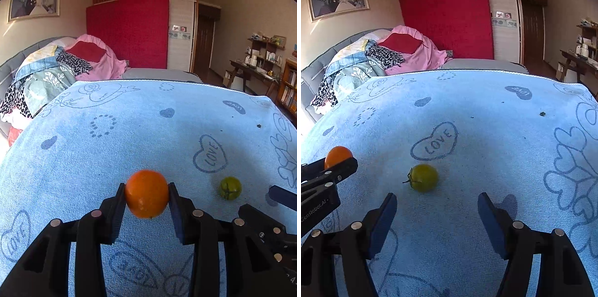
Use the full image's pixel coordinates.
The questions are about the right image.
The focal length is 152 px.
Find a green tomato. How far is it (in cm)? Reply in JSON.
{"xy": [424, 177], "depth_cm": 14.7}
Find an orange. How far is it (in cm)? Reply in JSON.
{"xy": [337, 153], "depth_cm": 14.7}
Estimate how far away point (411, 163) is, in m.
0.190
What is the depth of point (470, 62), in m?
1.645
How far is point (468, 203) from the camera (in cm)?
14.4
